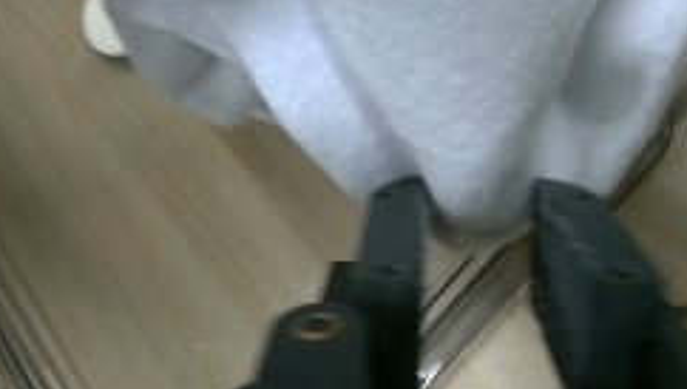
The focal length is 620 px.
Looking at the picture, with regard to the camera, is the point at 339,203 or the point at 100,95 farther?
the point at 100,95

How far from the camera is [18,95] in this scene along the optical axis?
22.7 centimetres

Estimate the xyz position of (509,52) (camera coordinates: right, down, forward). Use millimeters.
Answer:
(21, -18, 77)

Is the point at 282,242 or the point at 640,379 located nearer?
the point at 640,379

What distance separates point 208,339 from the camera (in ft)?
0.556

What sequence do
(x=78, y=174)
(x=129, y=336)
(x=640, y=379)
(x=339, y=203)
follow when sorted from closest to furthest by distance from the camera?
1. (x=640, y=379)
2. (x=339, y=203)
3. (x=129, y=336)
4. (x=78, y=174)

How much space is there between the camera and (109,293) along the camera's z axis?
0.620ft

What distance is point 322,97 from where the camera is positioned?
8.9 cm

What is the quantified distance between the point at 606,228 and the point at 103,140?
0.166 meters

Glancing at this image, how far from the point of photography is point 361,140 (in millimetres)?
93

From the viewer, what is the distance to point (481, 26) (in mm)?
75

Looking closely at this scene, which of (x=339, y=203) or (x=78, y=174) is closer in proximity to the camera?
(x=339, y=203)

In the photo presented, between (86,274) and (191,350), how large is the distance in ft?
0.152

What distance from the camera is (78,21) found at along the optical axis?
0.221 meters

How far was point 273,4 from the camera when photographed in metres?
0.083

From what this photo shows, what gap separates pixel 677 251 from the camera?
12.0 cm

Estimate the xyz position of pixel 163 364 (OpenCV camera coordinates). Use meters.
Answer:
(-0.048, 0.046, 0.175)

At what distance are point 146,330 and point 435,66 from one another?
0.433 feet

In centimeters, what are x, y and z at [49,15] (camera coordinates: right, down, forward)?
(-10.1, -6.3, 22.9)

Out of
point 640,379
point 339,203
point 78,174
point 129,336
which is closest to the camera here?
point 640,379

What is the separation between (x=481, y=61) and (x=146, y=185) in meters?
0.137

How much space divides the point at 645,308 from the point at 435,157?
1.40 inches

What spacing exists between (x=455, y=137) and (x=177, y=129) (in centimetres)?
12.3
